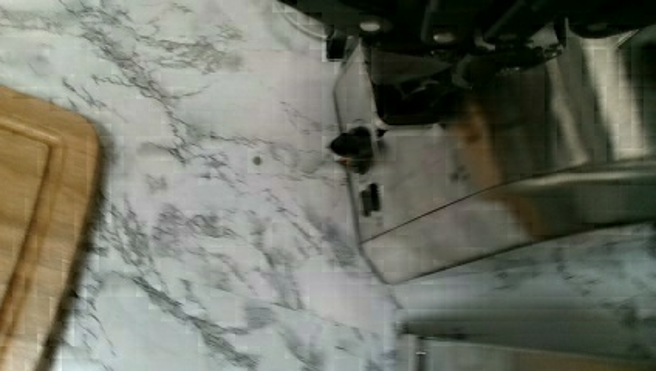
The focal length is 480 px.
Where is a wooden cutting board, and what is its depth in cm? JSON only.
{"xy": [48, 139], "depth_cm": 26.9}
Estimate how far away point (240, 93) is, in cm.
32.9
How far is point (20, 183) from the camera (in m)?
0.26
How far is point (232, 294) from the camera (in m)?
0.29
